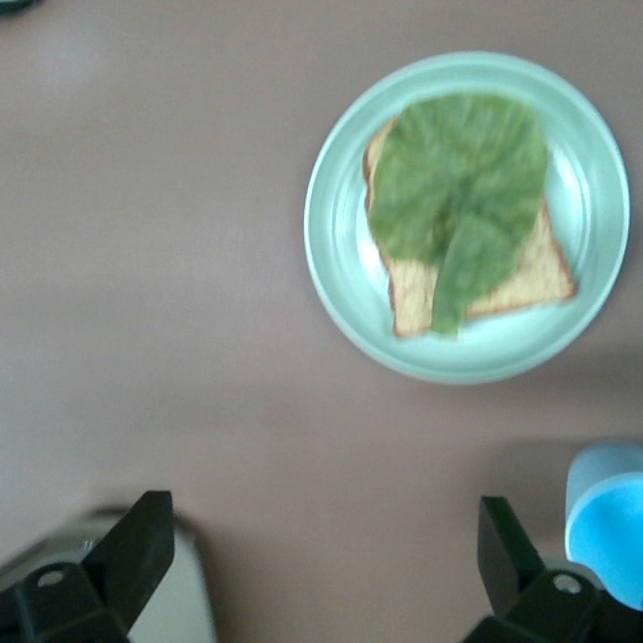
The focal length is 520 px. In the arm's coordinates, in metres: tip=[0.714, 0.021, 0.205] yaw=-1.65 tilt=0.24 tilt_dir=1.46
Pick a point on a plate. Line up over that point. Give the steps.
Plate: pixel (493, 348)
Where the gripper would land: (415, 390)
Gap right in the image ≈ 0.054 m
Gap up in the image ≈ 0.031 m
Image right, in the arm's axes = (cos(yaw), sin(yaw)) = (cos(-1.65), sin(-1.65)) = (-0.079, -0.997)
Image up, in the arm's axes = (-sin(yaw), cos(yaw)) = (0.997, -0.079)
Move = gap right · image right + gap up · image up = 0.054 · (-0.079, -0.997) + 0.031 · (0.997, -0.079) = (0.027, -0.056) m
Goal = tip + move = (0.714, 0.021) + (0.027, -0.056) = (0.741, -0.035) m
Length of the move = √(0.027² + (-0.056)²) = 0.062 m
Lined up already (within 0.02 m)? 0.062 ≥ 0.02, so no
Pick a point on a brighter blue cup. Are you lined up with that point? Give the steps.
Brighter blue cup: pixel (642, 528)
Where the gripper would land: (415, 390)
Gap right in the image ≈ 0.147 m
Gap up in the image ≈ -0.083 m
Image right, in the arm's axes = (cos(yaw), sin(yaw)) = (cos(-1.65), sin(-1.65)) = (-0.079, -0.997)
Image up, in the arm's axes = (-sin(yaw), cos(yaw)) = (0.997, -0.079)
Move = gap right · image right + gap up · image up = 0.147 · (-0.079, -0.997) + (-0.083) · (0.997, -0.079) = (-0.094, -0.140) m
Goal = tip + move = (0.714, 0.021) + (-0.094, -0.140) = (0.620, -0.119) m
Length of the move = √((-0.094)² + (-0.140)²) = 0.169 m
Lined up (within 0.02 m)? 0.169 ≥ 0.02, so no
